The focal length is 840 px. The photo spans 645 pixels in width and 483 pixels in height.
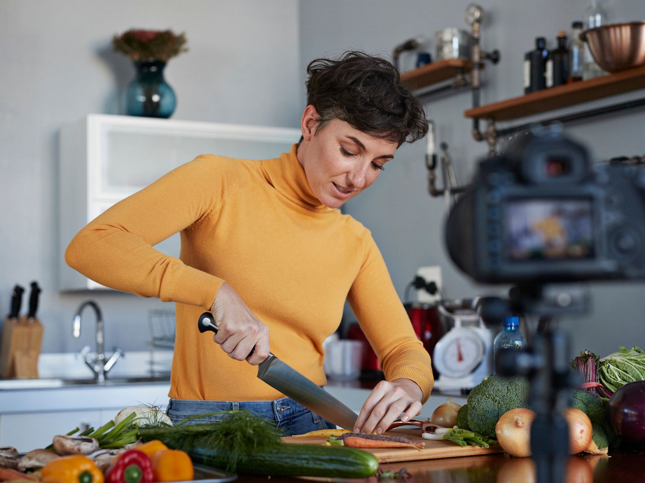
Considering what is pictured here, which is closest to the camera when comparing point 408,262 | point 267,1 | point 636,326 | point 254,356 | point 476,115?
point 254,356

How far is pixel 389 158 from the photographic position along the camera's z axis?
58.8 inches

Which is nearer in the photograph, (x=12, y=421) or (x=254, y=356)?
(x=254, y=356)

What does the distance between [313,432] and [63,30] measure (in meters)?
2.86

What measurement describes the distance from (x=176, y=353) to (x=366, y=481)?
0.64 m

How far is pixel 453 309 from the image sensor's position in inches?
103

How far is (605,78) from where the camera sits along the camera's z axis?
7.48ft

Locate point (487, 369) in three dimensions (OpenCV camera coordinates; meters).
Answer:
(0.50, 0.39, 2.55)

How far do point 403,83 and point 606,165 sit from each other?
3.13ft

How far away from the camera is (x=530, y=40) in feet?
9.09

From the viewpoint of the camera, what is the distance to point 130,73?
3.73 meters

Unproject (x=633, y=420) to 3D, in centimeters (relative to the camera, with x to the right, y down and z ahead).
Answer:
(45, 26, 124)

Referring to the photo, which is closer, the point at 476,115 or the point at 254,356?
the point at 254,356

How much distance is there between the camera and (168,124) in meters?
3.46

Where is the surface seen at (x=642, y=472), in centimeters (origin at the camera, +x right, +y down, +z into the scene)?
(41, 30, 110)

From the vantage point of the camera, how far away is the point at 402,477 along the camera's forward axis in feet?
3.42

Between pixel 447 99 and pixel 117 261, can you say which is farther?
pixel 447 99

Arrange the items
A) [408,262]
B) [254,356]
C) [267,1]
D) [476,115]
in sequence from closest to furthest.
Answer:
[254,356] < [476,115] < [408,262] < [267,1]

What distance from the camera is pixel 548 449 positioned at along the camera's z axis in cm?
59

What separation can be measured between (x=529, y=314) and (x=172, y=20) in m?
3.55

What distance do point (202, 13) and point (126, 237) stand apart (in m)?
2.82

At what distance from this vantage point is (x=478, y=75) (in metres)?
2.92

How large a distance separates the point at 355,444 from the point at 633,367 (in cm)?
58
